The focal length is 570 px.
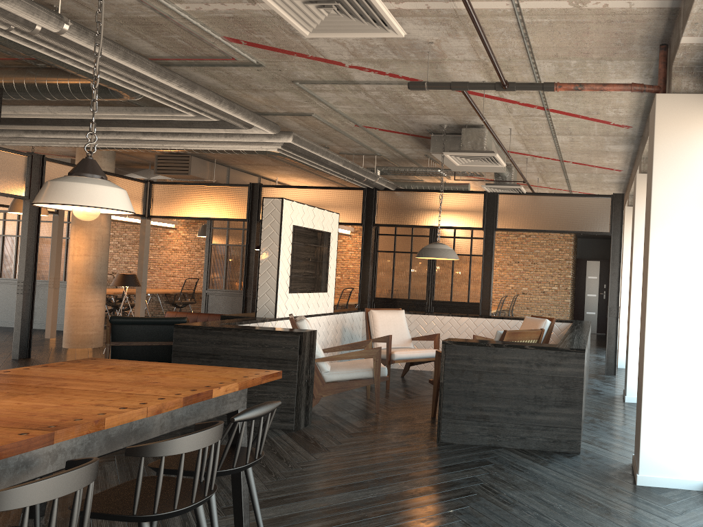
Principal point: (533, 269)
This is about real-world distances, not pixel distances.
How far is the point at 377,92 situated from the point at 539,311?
868 cm

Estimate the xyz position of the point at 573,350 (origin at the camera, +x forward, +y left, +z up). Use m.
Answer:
(4.53, -0.33, -0.65)

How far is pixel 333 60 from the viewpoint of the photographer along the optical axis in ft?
15.5

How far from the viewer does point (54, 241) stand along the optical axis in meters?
9.73

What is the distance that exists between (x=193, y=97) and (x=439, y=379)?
3.18m

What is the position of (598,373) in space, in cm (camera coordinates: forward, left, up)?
(868, -100, -159)

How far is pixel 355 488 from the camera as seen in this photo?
3.54 meters

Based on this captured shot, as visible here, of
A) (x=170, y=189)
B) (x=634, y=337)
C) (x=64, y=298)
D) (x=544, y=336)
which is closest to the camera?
(x=634, y=337)

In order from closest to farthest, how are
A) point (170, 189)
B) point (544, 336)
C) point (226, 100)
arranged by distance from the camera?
point (226, 100) < point (544, 336) < point (170, 189)

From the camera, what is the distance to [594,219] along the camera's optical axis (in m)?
8.74

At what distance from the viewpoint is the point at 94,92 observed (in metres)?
2.52

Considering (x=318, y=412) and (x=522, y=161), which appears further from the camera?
(x=522, y=161)

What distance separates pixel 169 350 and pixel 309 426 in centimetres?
236

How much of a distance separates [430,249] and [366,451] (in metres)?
2.62

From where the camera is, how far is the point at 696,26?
3.34 m

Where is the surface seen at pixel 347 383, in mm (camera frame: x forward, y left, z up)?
(5443, 1759, -1093)

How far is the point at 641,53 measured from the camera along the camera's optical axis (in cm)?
431

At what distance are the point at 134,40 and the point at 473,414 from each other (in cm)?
401

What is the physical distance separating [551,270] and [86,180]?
11422mm

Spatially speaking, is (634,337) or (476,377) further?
(634,337)

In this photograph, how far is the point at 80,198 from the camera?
2.36 meters

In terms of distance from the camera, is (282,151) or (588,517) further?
(282,151)

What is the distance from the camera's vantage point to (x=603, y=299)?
15.9 m
